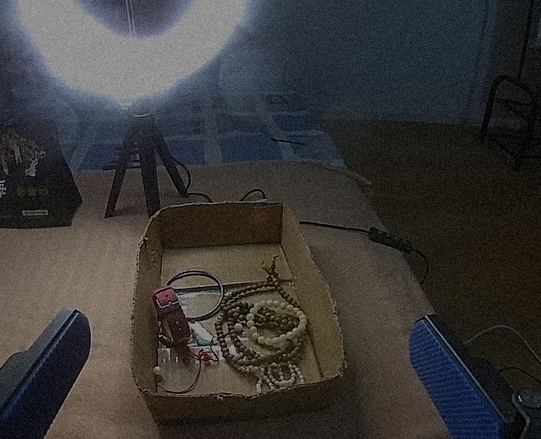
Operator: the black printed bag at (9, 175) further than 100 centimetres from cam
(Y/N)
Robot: N
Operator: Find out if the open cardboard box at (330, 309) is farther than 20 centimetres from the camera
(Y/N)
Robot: Y
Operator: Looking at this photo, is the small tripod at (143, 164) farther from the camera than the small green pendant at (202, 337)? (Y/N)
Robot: Y
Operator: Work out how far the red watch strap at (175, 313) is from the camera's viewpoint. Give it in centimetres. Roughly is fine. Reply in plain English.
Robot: The red watch strap at (175, 313) sits 34 centimetres from the camera.
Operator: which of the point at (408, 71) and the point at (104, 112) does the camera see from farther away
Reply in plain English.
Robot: Between the point at (408, 71) and the point at (104, 112), the one lying at greater depth is the point at (408, 71).
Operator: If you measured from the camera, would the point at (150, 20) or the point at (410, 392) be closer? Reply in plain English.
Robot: For the point at (150, 20) versus the point at (410, 392), closer to the camera is the point at (410, 392).
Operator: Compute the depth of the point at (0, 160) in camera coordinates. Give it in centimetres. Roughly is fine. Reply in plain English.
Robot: The photo places the point at (0, 160) at a depth of 47 centimetres.
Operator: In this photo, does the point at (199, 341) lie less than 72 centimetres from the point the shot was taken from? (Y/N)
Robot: Y
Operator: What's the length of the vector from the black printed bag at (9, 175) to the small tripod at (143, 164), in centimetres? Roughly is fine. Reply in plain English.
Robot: Between the black printed bag at (9, 175) and the small tripod at (143, 164), the distance is 23 centimetres.
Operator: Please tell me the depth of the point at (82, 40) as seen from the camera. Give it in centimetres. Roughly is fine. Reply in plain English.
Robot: The depth of the point at (82, 40) is 39 centimetres.
